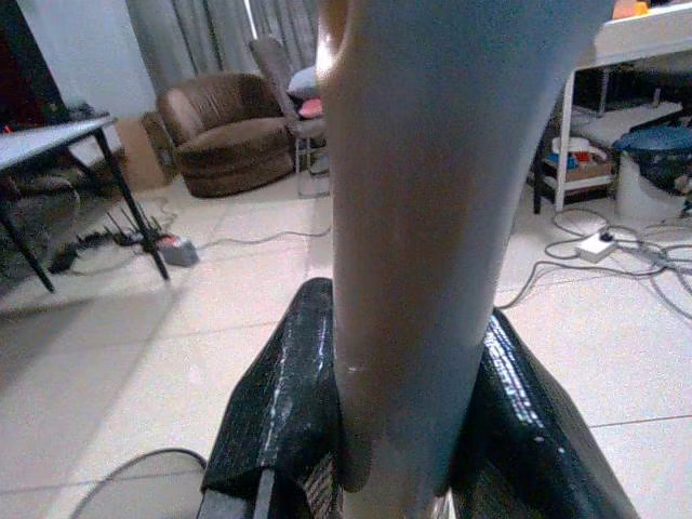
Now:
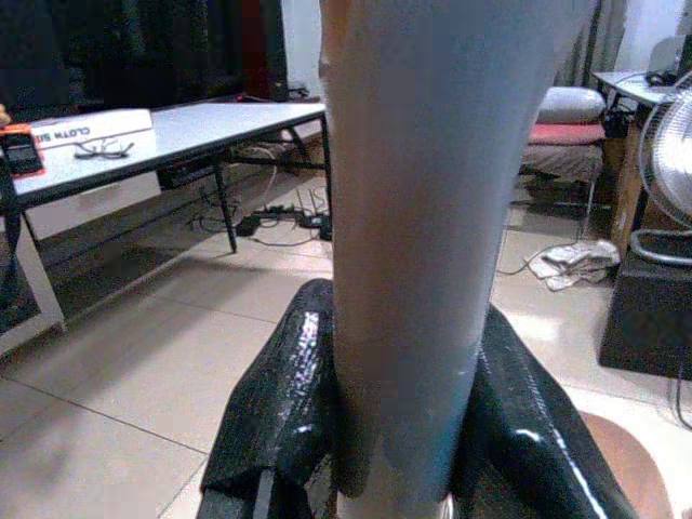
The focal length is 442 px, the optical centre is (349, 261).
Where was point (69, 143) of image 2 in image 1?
out of view
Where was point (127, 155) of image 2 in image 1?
out of view
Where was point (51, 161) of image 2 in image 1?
out of view
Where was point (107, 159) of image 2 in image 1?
out of view
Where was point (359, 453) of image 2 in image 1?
on the gripper
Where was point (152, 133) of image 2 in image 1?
out of view
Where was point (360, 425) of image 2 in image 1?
on the gripper
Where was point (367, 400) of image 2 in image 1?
on the gripper
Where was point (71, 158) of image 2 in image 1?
out of view
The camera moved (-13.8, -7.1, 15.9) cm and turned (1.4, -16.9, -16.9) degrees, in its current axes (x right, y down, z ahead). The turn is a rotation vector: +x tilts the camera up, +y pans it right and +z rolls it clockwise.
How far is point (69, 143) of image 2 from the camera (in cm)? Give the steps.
In image 1: out of view, so can't triangulate
Depth ≈ 105.4 cm
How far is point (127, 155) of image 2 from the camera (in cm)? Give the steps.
In image 1: out of view, so can't triangulate
Depth ≈ 93.8 cm
